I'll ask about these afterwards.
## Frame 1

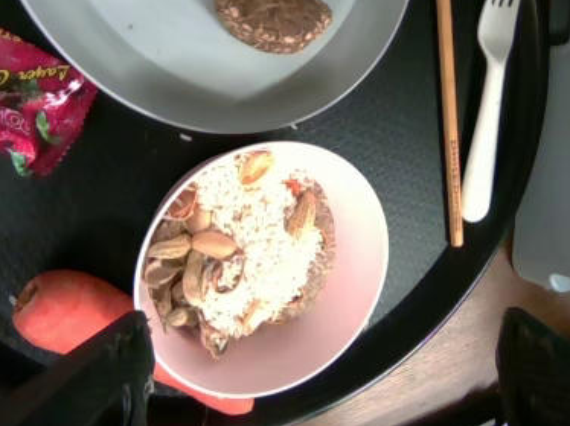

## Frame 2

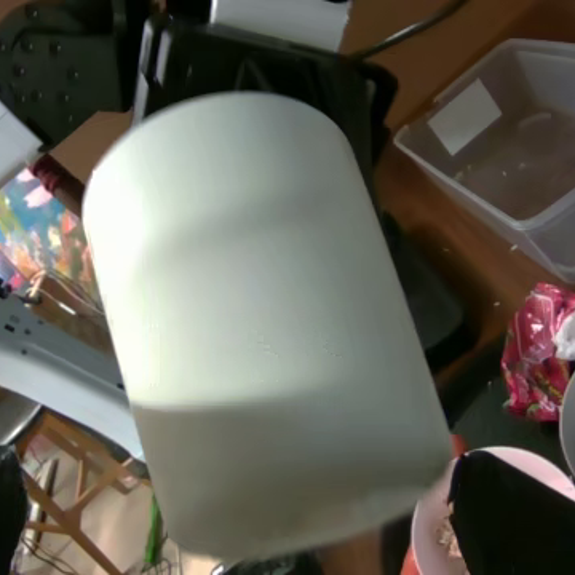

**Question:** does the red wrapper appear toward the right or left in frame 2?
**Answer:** right

